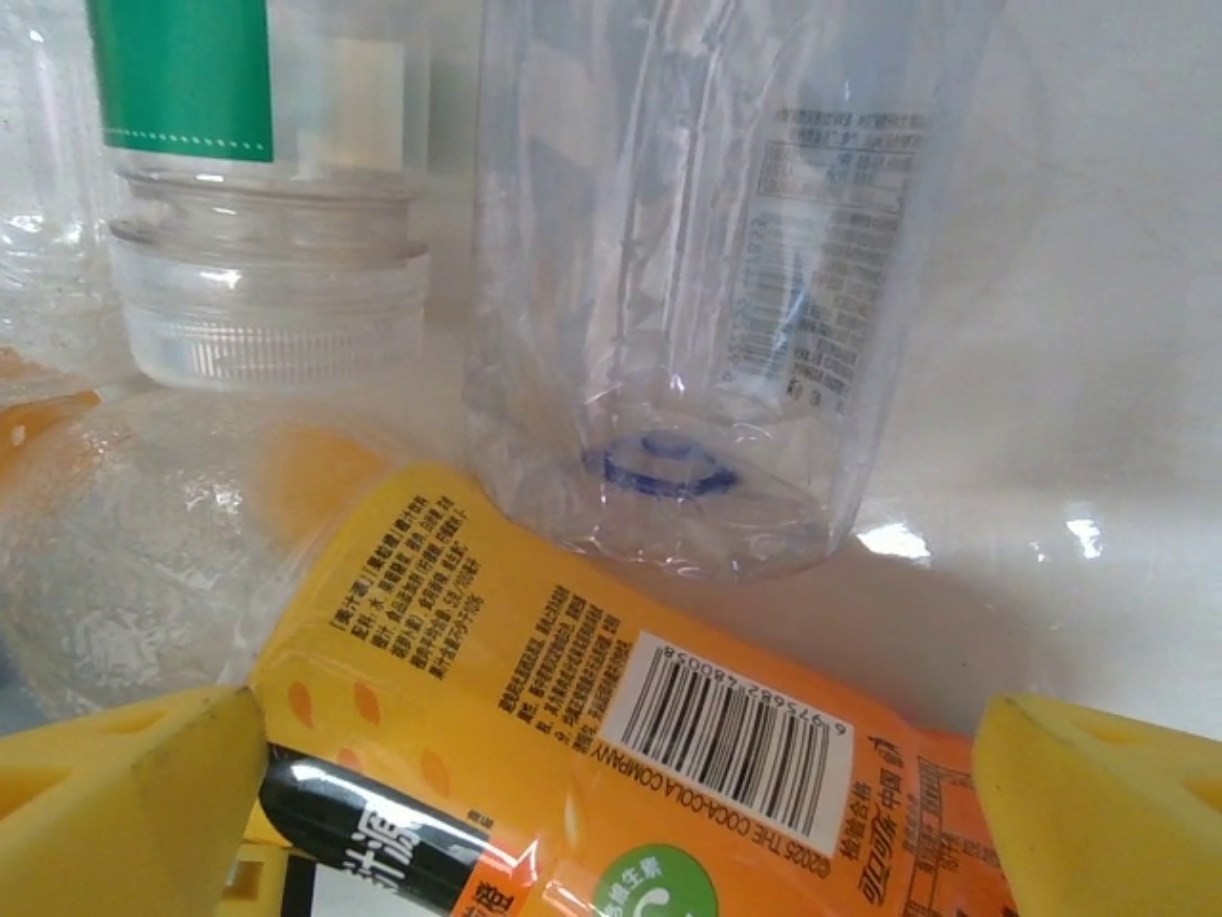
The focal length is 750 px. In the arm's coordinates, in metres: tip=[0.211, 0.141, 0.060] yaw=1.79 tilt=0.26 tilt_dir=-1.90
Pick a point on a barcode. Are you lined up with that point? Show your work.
Barcode: pixel (631, 707)
Where the gripper would land: (618, 726)
Offset right in the picture ≈ 0.001 m
Offset up in the picture ≈ 0.002 m
Picture right, in the arm's axes = (cos(yaw), sin(yaw)) = (cos(1.79), sin(1.79)) = (-0.217, 0.976)
Picture up, in the arm's axes = (-sin(yaw), cos(yaw)) = (-0.976, -0.217)
Move = offset right × picture right + offset up × picture up = 0.001 × (-0.217, 0.976) + 0.002 × (-0.976, -0.217) = (-0.002, 0.001) m
Target = tip + move = (0.211, 0.141) + (-0.002, 0.001) = (0.209, 0.142) m
Distance to move = √((-0.002)² + 0.001²) = 0.002 m
Lined up (within 0.02 m)? 0.002 < 0.02, so yes
